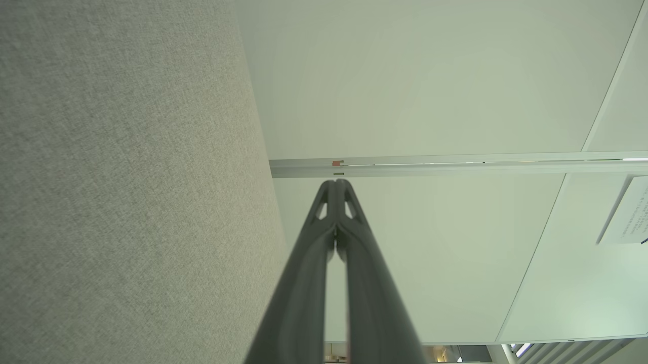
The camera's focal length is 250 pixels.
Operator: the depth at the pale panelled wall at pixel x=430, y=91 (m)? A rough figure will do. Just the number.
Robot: 0.66
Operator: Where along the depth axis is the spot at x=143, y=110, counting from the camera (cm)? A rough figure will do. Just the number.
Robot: 17
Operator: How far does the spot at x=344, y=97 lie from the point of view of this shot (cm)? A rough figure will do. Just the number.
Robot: 69
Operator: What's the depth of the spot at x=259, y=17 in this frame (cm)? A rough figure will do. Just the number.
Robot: 62
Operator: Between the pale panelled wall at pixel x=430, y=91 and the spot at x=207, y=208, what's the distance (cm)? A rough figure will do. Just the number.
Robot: 63
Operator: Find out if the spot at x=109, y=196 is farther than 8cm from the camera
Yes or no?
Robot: yes
